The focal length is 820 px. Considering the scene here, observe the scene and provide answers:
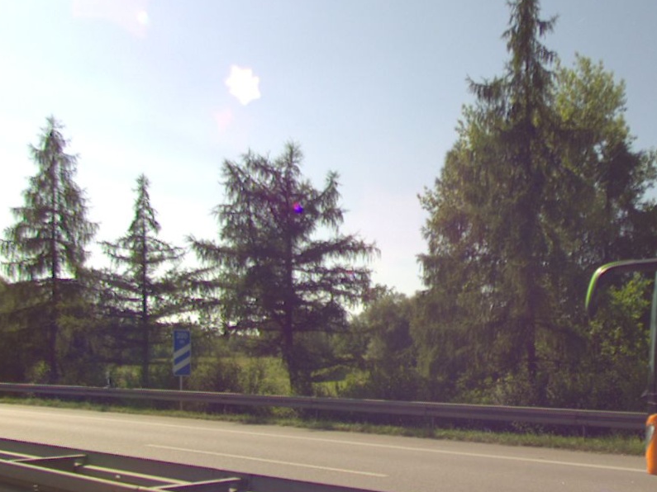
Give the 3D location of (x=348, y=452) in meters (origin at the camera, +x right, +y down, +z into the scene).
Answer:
(0.35, 3.55, 14.29)

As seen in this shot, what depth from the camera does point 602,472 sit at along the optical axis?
11542 mm

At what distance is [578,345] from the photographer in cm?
2263

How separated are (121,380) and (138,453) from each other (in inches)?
762

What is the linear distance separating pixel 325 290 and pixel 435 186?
22.1 meters

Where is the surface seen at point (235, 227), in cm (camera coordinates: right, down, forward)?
(-300, -56, 2767)

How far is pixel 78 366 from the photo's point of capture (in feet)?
123

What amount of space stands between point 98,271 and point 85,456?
72.1ft

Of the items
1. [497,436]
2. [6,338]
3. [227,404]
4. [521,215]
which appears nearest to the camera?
[497,436]

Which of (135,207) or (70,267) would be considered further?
(70,267)

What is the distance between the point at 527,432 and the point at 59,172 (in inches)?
1166

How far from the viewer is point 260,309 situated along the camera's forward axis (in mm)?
26217

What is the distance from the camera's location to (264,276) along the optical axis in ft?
87.0

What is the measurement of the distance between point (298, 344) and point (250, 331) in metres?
2.10

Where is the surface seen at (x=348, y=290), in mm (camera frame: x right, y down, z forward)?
(678, 1425, 27089)

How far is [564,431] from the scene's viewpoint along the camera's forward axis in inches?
740

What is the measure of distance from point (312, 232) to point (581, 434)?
11444 mm

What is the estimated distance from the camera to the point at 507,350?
1984 centimetres

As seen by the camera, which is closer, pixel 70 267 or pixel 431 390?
pixel 431 390

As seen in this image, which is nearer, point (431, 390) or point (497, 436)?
point (497, 436)

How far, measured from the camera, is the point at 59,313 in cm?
3513

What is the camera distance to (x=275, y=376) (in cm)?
2766

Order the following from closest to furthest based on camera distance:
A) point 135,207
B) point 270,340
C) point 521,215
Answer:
point 521,215 → point 270,340 → point 135,207
